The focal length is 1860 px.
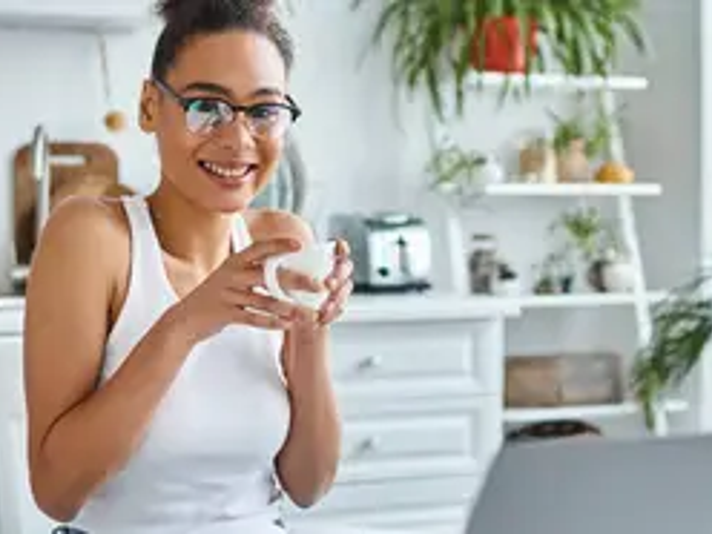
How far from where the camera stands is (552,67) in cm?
448

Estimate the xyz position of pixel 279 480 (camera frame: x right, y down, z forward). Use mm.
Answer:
(-73, 205, 1783)

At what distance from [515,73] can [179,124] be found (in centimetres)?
269

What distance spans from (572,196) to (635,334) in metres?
0.38

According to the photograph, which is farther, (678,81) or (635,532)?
(678,81)

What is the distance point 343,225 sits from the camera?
4173 millimetres

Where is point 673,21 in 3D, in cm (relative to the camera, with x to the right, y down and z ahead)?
(78, -60, 454)

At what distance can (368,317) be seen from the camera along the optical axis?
3729mm

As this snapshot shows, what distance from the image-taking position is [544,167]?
14.5 ft

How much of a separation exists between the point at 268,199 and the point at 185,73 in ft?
8.43

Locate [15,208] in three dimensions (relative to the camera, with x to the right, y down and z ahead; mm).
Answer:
(-746, -129, 4086)

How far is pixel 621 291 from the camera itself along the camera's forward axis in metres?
4.42

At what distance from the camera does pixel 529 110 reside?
4582 mm

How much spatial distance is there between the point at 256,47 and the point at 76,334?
0.99 ft

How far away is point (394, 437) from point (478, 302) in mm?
341

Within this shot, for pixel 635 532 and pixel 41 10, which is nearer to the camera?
pixel 635 532

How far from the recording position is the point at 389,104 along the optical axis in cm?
440

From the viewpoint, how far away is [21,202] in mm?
4086

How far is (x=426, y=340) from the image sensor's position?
3810 mm

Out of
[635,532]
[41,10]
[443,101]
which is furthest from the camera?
[443,101]

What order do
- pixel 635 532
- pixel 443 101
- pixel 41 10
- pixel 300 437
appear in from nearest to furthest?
pixel 635 532, pixel 300 437, pixel 41 10, pixel 443 101

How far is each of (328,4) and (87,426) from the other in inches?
113

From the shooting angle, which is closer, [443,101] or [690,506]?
[690,506]
